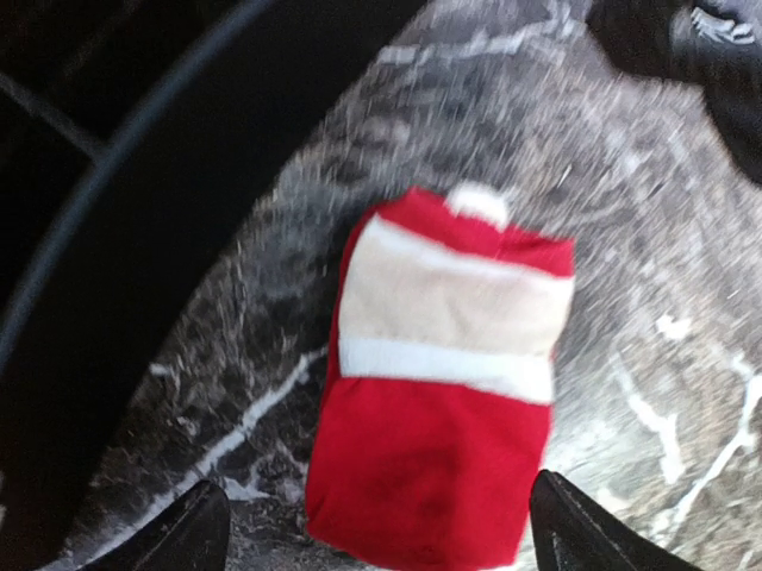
**Question:** how far is the sock seen at 450,312 off the gripper centerline, left or right in inches? Answer in a sentence.
**Answer:** The lateral offset of the sock seen at 450,312 from the gripper fingertips is 0.9 inches to the right.

**Question:** How far must the jaws travel forward to reach the level of the sock seen at 450,312 in inches? Answer in a sentence.
**Answer:** The fingertips would draw level with the sock seen at 450,312 after a forward move of 2.0 inches.

